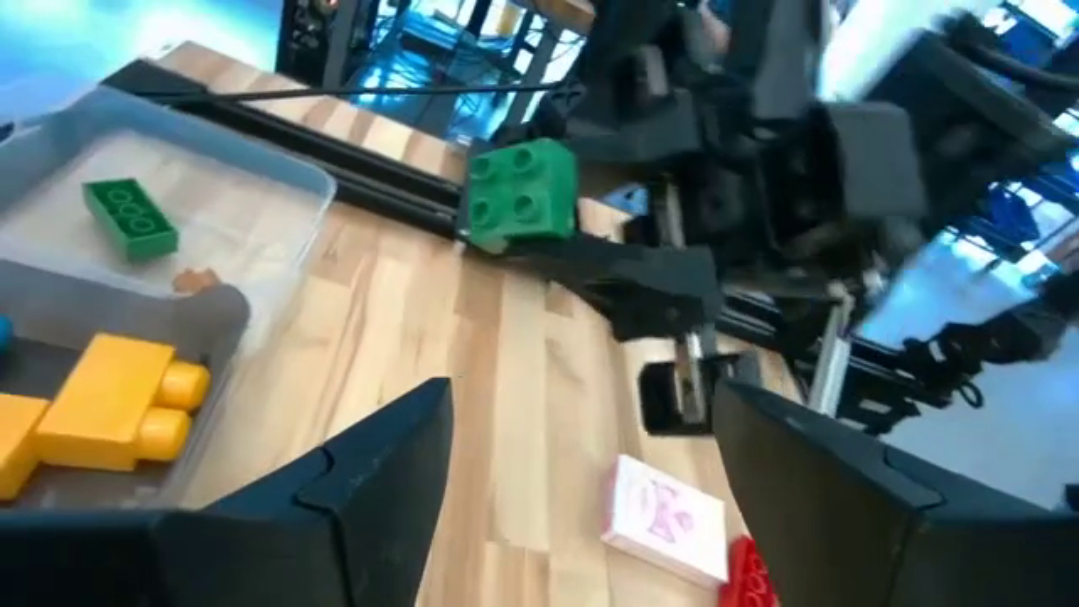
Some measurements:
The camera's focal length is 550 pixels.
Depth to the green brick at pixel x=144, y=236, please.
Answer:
369 mm
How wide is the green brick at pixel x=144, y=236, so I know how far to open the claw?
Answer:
36 mm
